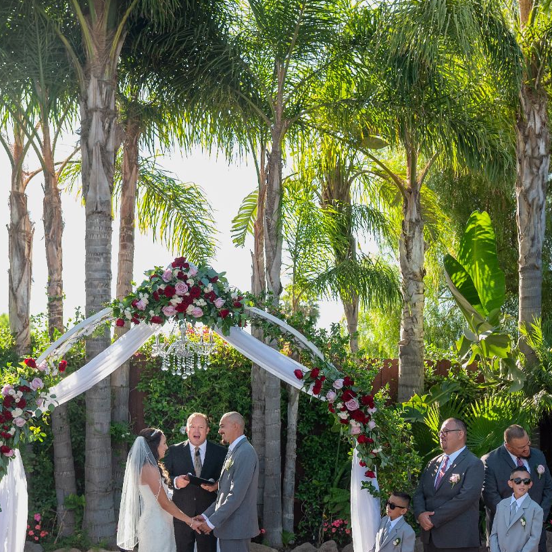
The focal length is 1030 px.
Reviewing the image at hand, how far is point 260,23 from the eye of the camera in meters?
13.0

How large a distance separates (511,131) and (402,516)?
7804 mm

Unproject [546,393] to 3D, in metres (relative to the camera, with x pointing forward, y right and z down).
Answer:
(12.44, 3.22, 1.40)

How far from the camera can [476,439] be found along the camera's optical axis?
12.3m

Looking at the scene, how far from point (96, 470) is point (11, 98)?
4.60m

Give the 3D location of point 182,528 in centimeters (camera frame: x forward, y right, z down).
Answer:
(1005, -91, 247)

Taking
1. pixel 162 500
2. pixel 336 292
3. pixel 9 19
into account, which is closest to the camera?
pixel 162 500

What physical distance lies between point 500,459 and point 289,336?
2.76 metres

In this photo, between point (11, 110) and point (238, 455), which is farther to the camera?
point (11, 110)

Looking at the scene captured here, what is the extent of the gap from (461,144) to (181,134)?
385cm

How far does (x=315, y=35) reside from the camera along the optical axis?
43.1ft

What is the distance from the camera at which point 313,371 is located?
9.73 metres

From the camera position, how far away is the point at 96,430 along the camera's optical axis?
1206cm

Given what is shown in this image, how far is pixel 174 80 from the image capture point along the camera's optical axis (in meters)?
13.7

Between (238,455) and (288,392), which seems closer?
(238,455)

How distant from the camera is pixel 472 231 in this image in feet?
47.3

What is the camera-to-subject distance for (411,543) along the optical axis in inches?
343

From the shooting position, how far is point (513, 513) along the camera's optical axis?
841 centimetres

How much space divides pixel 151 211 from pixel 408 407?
5.44m

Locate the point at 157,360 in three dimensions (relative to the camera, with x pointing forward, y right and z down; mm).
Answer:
(13356, -1547, 1098)

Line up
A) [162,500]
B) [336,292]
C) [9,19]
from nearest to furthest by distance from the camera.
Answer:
[162,500], [9,19], [336,292]

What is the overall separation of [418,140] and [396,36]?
1.66 meters

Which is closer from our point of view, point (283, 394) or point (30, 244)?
point (283, 394)
